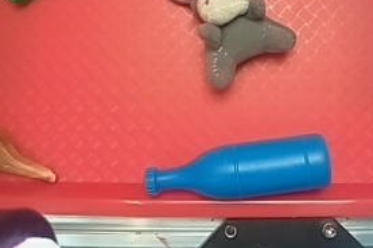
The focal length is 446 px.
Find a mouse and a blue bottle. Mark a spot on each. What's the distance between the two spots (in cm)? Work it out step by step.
Mouse: pixel (232, 23), depth ~ 26.8 cm
Blue bottle: pixel (241, 166), depth ~ 26.6 cm
Offset in the image plane ~ 8.6 cm
Depth offset = 26.8 - 26.6 = 0.2 cm
Distance = sqrt(offset in the image plane**2 + depth offset**2) = sqrt(8.6**2 + 0.2**2) = 8.6 cm
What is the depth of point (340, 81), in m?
0.293
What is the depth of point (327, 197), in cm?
27.6
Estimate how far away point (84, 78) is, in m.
0.298
